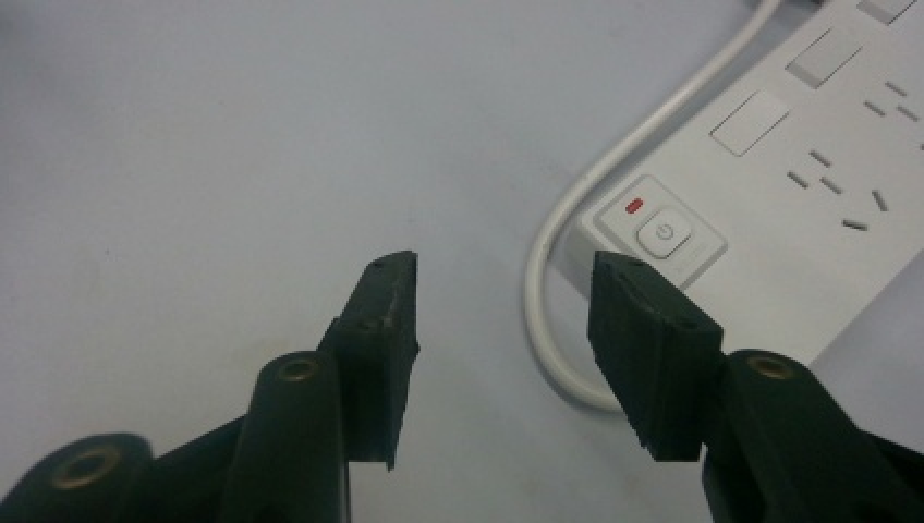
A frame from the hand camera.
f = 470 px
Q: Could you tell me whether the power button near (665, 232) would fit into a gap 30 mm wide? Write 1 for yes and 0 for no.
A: 1
